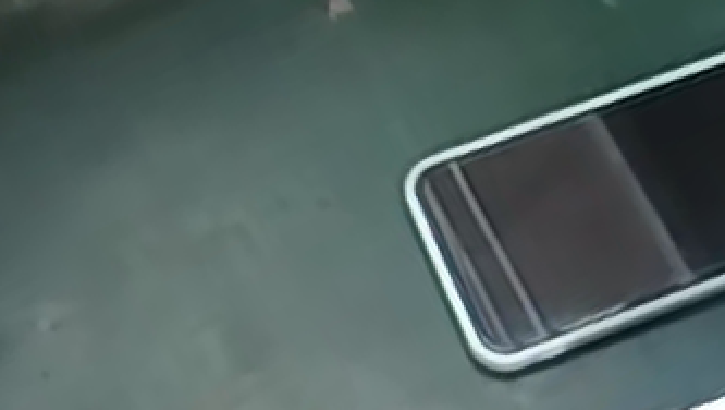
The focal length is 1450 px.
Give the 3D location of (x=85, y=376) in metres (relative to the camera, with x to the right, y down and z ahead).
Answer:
(-0.083, 0.051, 0.440)

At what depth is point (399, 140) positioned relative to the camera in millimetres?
473

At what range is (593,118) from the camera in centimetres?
46.3

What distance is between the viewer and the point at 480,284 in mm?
446

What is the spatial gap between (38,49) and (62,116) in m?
0.03

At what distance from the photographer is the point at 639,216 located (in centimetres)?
45.0

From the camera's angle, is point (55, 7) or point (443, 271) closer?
point (443, 271)

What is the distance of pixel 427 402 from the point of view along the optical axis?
43.2 cm

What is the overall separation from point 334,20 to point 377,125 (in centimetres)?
4.4

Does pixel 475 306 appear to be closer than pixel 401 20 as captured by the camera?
Yes

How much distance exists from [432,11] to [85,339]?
160 mm

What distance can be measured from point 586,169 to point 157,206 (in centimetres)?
13.7

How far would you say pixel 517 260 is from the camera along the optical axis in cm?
44.7

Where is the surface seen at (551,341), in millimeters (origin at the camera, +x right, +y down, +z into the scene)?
(57, 41, 434)

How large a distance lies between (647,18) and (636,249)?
0.09m

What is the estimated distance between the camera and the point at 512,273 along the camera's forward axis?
1.463ft

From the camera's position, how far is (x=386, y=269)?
45.1 centimetres

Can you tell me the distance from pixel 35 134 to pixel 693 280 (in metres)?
0.22

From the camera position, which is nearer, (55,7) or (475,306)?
(475,306)

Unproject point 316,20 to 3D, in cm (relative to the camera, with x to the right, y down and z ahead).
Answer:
(-1.5, -6.3, 49.7)

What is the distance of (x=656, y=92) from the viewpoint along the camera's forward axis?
1.533ft
